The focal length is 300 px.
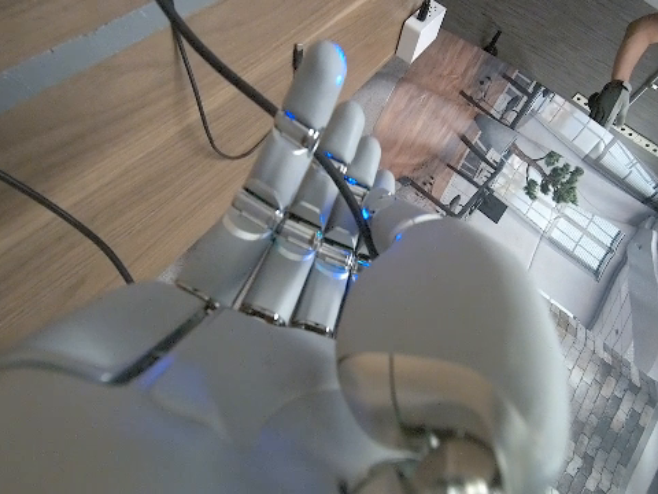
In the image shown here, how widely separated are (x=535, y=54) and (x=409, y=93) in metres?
1.426

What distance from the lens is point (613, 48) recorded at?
1380 millimetres

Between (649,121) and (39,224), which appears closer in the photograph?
(39,224)

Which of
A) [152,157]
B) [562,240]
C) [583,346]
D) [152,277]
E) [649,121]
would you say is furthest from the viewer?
[649,121]

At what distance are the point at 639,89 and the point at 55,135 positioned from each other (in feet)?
7.061

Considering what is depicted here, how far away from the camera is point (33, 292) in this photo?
1.029 feet

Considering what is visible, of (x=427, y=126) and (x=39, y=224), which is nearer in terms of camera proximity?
(x=39, y=224)

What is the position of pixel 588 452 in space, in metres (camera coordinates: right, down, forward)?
(0.410, 0.300, 0.426)

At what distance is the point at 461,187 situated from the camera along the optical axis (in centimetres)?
64.5

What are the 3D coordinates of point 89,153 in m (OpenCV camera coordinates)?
(-0.199, -0.073, 0.285)

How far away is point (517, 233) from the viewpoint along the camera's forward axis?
2.007 feet

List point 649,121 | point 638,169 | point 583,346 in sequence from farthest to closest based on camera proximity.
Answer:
point 649,121
point 638,169
point 583,346

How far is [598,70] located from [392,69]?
1505mm

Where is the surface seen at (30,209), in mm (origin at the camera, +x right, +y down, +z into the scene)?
(-233, -27, 272)

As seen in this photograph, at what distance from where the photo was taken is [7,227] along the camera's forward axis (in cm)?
26.7

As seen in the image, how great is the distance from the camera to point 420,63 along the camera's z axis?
804mm

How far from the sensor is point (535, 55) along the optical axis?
1571 mm

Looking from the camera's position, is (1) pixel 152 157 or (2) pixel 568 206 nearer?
(1) pixel 152 157

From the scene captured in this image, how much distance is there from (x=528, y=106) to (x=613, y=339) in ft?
1.930

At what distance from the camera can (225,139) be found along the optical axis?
0.407 m

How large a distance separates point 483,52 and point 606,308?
2.309 feet

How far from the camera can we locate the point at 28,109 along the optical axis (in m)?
0.236

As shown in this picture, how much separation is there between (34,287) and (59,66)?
18.7 cm
